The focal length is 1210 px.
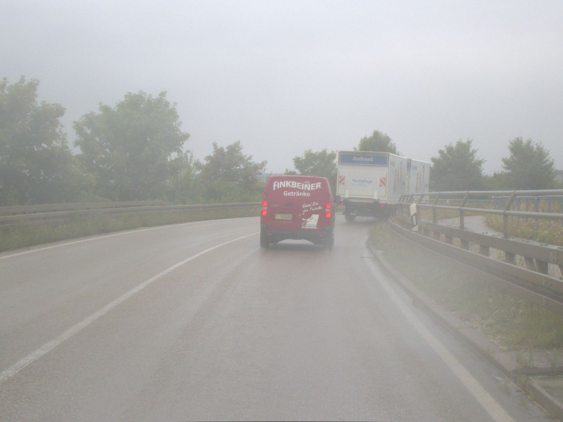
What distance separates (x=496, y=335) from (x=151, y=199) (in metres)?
45.6

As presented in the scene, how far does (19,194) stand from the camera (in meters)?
41.3

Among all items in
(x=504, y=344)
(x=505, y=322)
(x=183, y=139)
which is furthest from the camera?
(x=183, y=139)

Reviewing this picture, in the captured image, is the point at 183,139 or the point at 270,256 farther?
the point at 183,139

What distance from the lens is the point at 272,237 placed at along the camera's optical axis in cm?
2977

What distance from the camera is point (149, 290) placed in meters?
18.6

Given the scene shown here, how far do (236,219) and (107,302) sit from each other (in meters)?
41.4

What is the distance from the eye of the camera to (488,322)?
13587 millimetres

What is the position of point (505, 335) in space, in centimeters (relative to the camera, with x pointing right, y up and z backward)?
(224, -124, -1207)

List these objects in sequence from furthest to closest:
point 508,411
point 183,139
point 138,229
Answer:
point 183,139
point 138,229
point 508,411

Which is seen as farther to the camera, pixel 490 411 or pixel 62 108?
pixel 62 108

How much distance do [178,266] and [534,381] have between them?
51.2ft

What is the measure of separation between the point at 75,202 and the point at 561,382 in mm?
34781

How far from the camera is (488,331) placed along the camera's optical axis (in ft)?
41.7

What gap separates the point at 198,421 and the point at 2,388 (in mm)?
1998

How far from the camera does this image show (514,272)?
1483cm

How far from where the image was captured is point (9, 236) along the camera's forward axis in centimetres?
2882

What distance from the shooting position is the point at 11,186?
135 feet

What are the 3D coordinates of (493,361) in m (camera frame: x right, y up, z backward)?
(1.90, -1.34, -10.83)

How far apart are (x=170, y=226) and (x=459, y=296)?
3025cm

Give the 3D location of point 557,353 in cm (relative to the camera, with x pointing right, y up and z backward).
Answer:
(243, -125, -1064)

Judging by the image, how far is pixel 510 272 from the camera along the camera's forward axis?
13.6 m

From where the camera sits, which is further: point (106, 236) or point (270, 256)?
point (106, 236)
